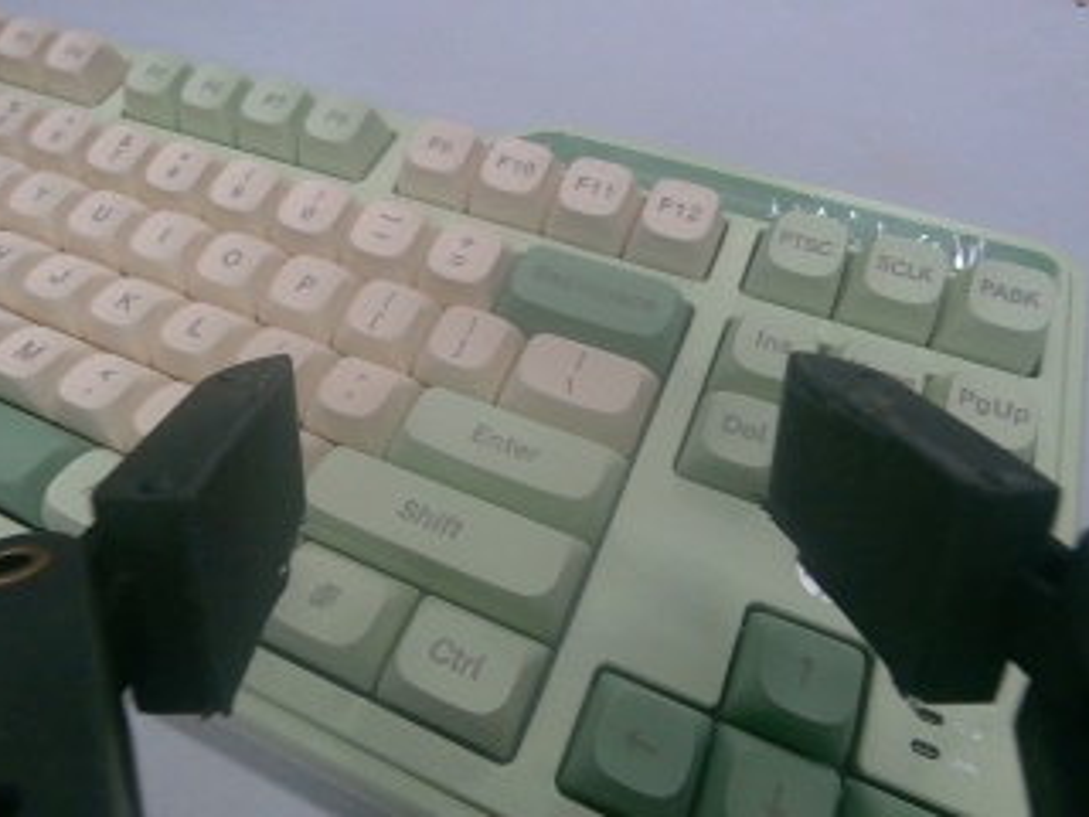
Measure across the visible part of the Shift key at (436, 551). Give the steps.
Actual span: about 1.7 cm
Opposite edges: (422, 585), (462, 491)
Span in pixels = sqrt((462 - 422)^2 + (585 - 491)^2) = 102 px
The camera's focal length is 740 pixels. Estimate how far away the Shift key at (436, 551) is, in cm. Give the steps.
Depth = focal length * actual span / span in pixels = 740 * 1.7 / 102 = 12.3 cm
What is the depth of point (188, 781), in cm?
12.9
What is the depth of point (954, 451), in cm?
7.3
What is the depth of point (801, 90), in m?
0.25
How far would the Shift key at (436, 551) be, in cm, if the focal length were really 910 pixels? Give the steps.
Depth = focal length * actual span / span in pixels = 910 * 1.7 / 102 = 15.2 cm
